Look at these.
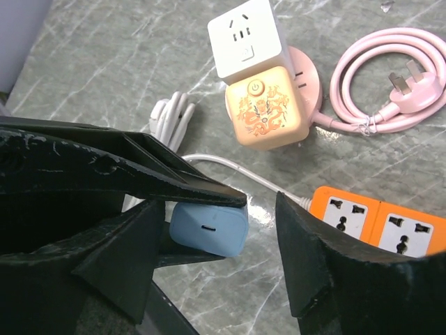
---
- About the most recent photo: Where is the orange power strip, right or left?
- right
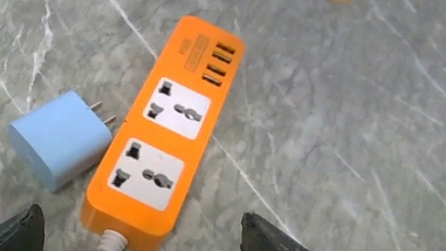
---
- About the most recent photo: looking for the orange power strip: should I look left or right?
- left
